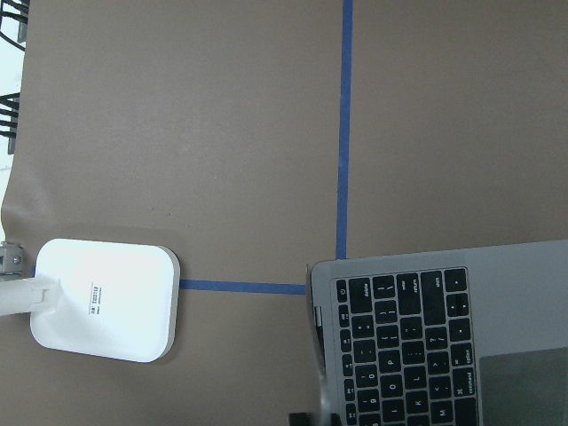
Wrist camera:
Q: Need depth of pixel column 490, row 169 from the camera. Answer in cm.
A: About 37.7 centimeters
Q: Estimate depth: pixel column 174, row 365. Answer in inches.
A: About 16.9 inches
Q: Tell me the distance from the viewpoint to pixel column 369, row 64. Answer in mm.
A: About 412 millimeters
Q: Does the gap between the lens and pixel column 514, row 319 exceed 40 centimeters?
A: No
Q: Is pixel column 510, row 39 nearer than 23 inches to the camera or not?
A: Yes
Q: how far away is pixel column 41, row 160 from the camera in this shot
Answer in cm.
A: About 49.2 centimeters
